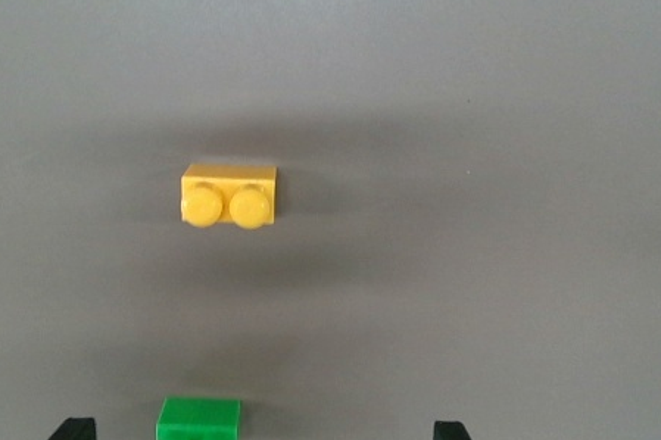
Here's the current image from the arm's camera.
Question: For the longest reach from an image edge to the yellow block at pixel column 218, row 193, should the arm enter from the right or left edge?
Answer: right

Question: To protect a centred gripper from the green two-stud brick at pixel column 199, row 428, on which side should a bumper pad go, left or right?
Answer: left

